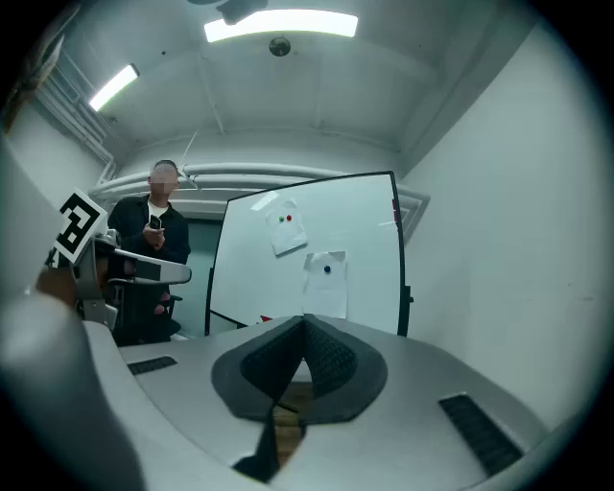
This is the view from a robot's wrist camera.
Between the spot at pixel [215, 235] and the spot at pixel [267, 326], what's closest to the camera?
The spot at pixel [267, 326] sits closer.
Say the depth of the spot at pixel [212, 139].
The spot at pixel [212, 139] sits about 1.90 m away.
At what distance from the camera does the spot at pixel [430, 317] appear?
Roughly 1.01 m.
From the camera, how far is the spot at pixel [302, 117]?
Roughly 1.75 m from the viewpoint.
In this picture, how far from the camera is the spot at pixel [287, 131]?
1.93 m, roughly.
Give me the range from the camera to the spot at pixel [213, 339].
Maybe 0.06 m.
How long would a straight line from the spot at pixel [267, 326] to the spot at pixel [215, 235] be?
About 2.50 m.
